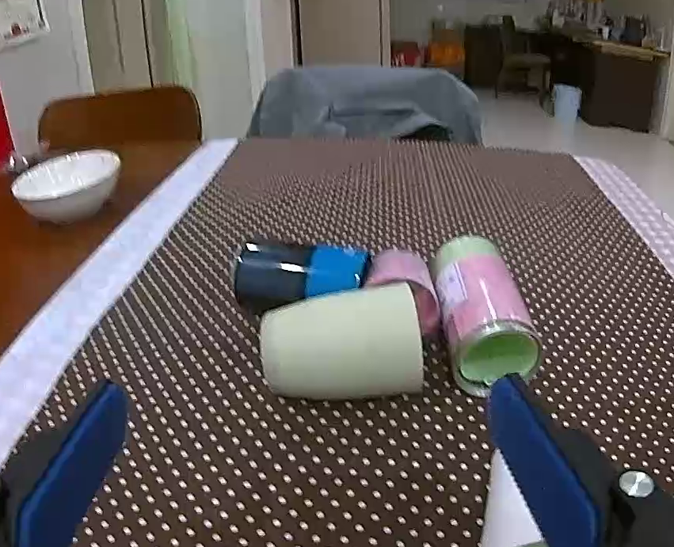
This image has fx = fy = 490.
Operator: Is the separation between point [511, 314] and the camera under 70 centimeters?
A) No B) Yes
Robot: B) Yes
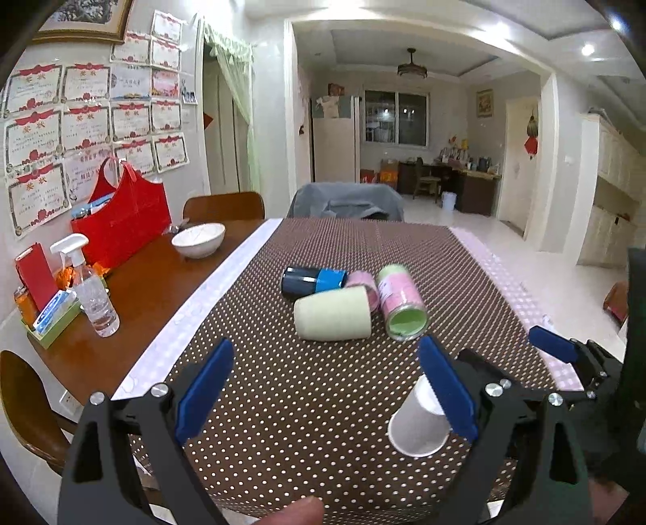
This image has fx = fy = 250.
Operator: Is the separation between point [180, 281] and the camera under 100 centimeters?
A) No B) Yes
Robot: B) Yes
